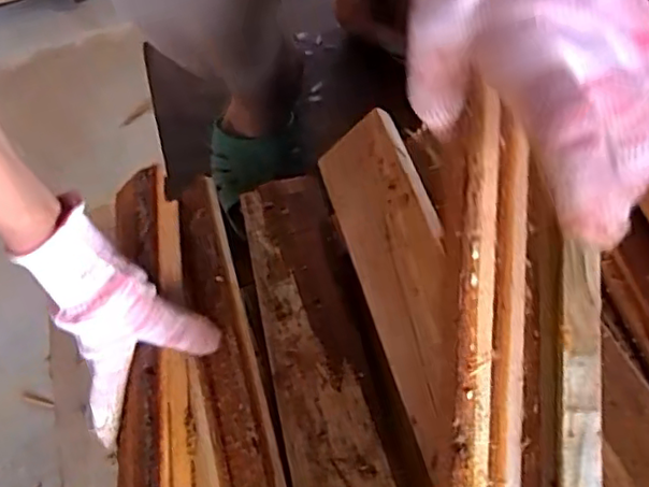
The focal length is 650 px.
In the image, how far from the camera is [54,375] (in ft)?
3.180

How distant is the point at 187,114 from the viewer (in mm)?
783

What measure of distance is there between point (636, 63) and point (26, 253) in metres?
0.351

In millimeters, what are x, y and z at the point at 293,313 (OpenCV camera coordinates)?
(-24, 55, 498)

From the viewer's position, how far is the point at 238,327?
1.528ft

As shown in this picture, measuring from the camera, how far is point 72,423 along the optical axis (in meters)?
0.915

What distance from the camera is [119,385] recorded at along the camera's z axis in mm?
470

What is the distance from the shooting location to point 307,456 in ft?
1.421

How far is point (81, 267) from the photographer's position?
1.402 feet

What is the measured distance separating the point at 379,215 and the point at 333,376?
0.396 feet

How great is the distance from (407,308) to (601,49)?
0.693 feet

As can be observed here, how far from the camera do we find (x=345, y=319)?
19.96 inches

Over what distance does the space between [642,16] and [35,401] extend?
1.448 metres

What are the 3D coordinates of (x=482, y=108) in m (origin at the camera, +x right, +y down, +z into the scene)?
(0.071, -0.060, 0.306)

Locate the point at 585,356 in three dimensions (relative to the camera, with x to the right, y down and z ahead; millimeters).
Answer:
(109, 48, 272)

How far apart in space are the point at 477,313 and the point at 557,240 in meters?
0.048

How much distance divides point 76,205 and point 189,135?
35.3 cm

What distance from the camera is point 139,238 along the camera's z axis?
1.601 feet
